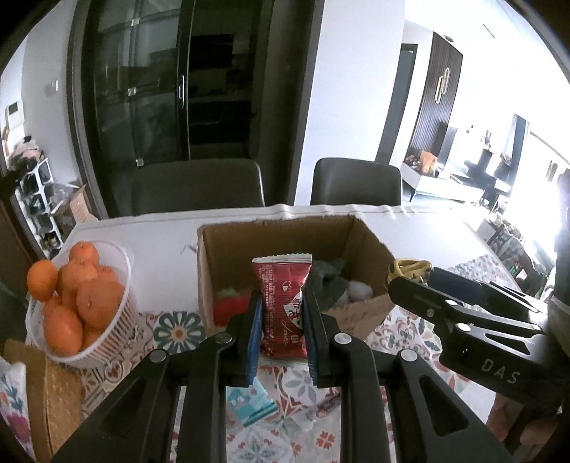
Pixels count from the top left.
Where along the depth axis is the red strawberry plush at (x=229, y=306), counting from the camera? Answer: about 27.1 cm
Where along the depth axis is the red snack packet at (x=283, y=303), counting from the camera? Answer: about 10.8 cm
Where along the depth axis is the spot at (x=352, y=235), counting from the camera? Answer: about 33.8 cm
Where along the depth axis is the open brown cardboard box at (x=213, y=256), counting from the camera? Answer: about 30.2 cm
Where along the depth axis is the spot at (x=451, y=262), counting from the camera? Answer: about 50.1 cm
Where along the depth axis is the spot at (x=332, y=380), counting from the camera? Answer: about 6.2 cm
